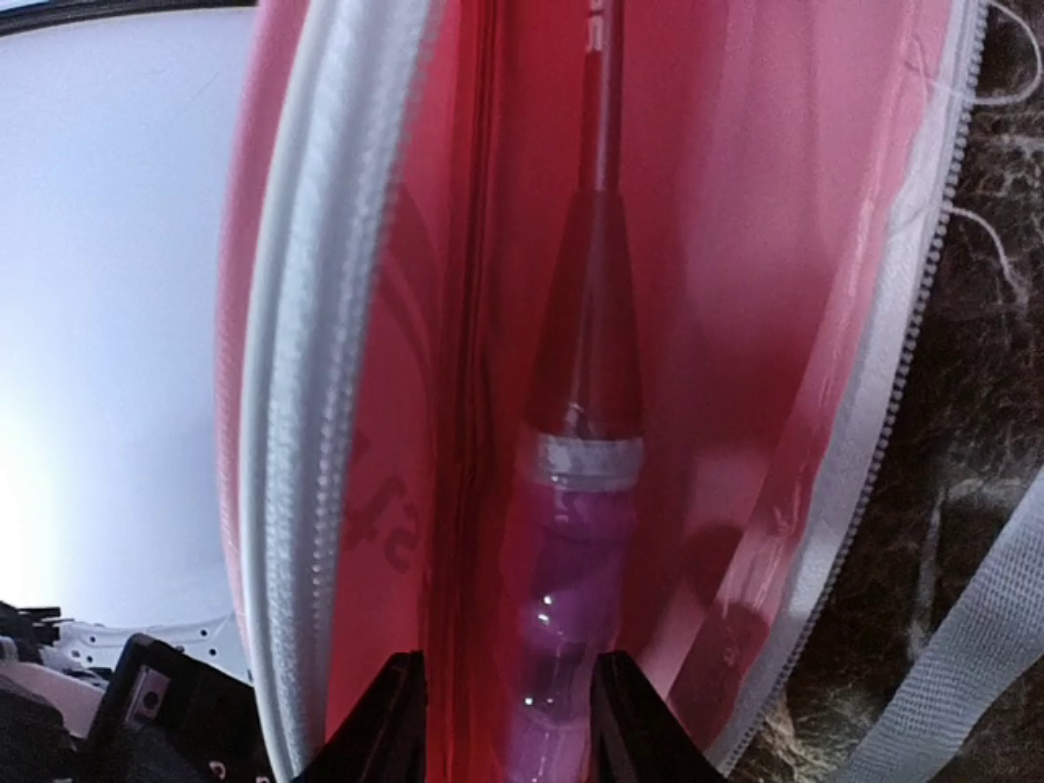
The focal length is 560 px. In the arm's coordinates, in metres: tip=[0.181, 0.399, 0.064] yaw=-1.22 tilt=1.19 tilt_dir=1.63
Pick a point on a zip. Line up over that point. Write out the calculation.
Zip: at (930, 268)
Where the gripper would land: (541, 667)
Error right in the image: about 0.038 m
Error up in the image: about 0.074 m
Image right, in the arm's axes = (cos(yaw), sin(yaw)) = (cos(-1.22), sin(-1.22)) = (0.344, -0.939)
Image up, in the arm's axes = (-sin(yaw), cos(yaw)) = (0.939, 0.344)
Move = error right * image right + error up * image up = 0.038 * (0.344, -0.939) + 0.074 * (0.939, 0.344) = (0.083, -0.010) m
New position = tip + move = (0.181, 0.399) + (0.083, -0.010) = (0.264, 0.389) m
Distance to move = sqrt(0.083^2 + (-0.010)^2) = 0.084 m
Lined up to begin with (within 0.02 m)? 0.084 >= 0.02, so no
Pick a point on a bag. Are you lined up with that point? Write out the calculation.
Bag: at (780, 322)
Where the gripper would land: (541, 667)
Error right in the image: about 0.010 m
Error up in the image: about 0.063 m
Image right, in the arm's axes = (cos(yaw), sin(yaw)) = (cos(-1.22), sin(-1.22)) = (0.344, -0.939)
Image up, in the arm's axes = (-sin(yaw), cos(yaw)) = (0.939, 0.344)
Move = error right * image right + error up * image up = 0.010 * (0.344, -0.939) + 0.063 * (0.939, 0.344) = (0.063, 0.012) m
New position = tip + move = (0.181, 0.399) + (0.063, 0.012) = (0.244, 0.411) m
Distance to move = sqrt(0.063^2 + 0.012^2) = 0.064 m
Lined up (within 0.02 m)? 0.064 >= 0.02, so no
